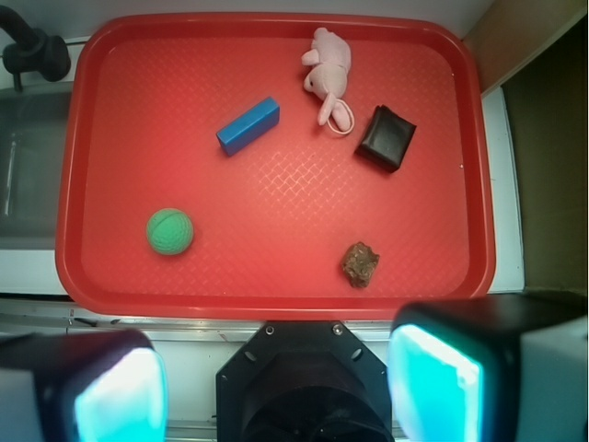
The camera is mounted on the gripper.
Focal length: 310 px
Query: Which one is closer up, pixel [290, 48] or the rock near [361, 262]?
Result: The rock near [361, 262].
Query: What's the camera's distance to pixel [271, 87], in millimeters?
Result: 297 millimeters.
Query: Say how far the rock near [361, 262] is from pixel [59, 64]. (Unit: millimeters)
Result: 351 millimeters.
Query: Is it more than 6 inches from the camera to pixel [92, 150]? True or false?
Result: True.
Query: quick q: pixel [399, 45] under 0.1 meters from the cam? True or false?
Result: False.
